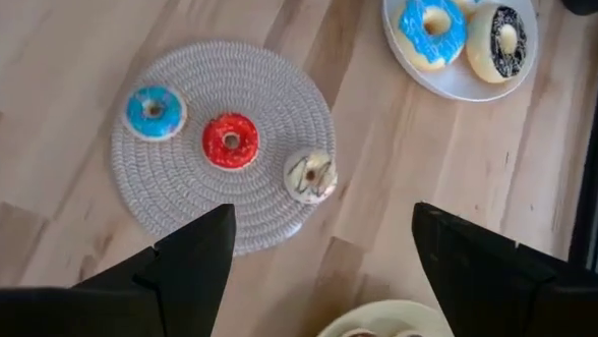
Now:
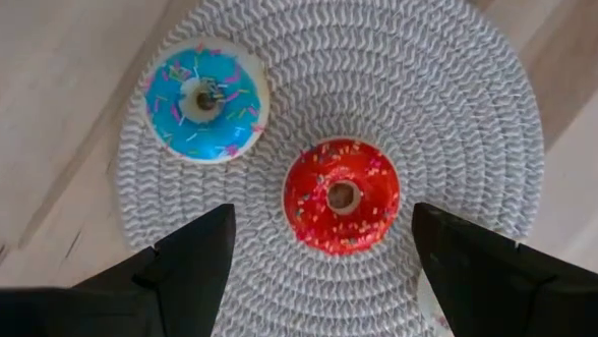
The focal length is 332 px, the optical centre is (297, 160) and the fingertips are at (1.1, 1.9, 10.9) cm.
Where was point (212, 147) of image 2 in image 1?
[162, 128]
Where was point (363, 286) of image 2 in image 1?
[250, 185]
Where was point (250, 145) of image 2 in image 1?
[181, 126]
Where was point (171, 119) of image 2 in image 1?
[140, 118]
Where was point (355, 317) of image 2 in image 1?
[248, 202]
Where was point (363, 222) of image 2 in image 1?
[242, 147]
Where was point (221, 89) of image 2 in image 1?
[162, 102]
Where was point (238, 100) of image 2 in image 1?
[171, 106]
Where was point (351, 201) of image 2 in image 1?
[236, 143]
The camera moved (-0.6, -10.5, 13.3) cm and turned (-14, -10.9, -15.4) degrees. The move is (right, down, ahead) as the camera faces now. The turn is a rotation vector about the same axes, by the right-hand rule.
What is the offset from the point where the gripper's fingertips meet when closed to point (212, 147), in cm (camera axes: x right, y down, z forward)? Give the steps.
Same point in image 1: (162, 128)
Lens distortion: small
Corrected for the turn = (162, 128) rotated by (14, 10.9, 15.4) degrees = (248, 20)
Disparity in y = 20 - 147 = -127 px
Pixels from centre = 20 - 160 = -140 px
Depth = (focal length * move down - pixels from centre * move ahead) / disparity = (332 * (-10.5) - (-140) * 13.3) / (-127) = (-3486 - (-1862)) / (-127) = -1624 / (-127) = 12.8 cm
Right of the camera = (x - centre x) * depth / focal length = (212 - 297) * 12.8 / 332 = -3.3 cm
Down from the camera = (y - centre y) * depth / focal length = (147 - 160) * 12.8 / 332 = -0.5 cm
Offset = (right, down, depth) - fingertips = (-3.3, -0.5, 12.8) - (1.1, 1.9, 10.9) = (-4.4, -2.4, 1.9) cm
Would the fingertips close on that exact spot? no
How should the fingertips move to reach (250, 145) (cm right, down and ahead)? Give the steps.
Same point in image 1: (181, 126)
Lens distortion: small
Corrected for the turn = (181, 126) rotated by (14, 10.9, 15.4) degrees = (267, 22)
Disparity in y = 22 - 145 = -123 px
Pixels from centre = 22 - 160 = -138 px
Depth = (focal length * move down - pixels from centre * move ahead) / disparity = (332 * (-10.5) - (-138) * 13.3) / (-123) = (-3486 - (-1835.4)) / (-123) = -1650.6 / (-123) = 13.4 cm
Right of the camera = (x - centre x) * depth / focal length = (250 - 297) * 13.4 / 332 = -1.9 cm
Down from the camera = (y - centre y) * depth / focal length = (145 - 160) * 13.4 / 332 = -0.6 cm
Offset = (right, down, depth) - fingertips = (-1.9, -0.6, 13.4) - (1.1, 1.9, 10.9) = (-3.0, -2.5, 2.5) cm
Would the fingertips close on that exact spot? no
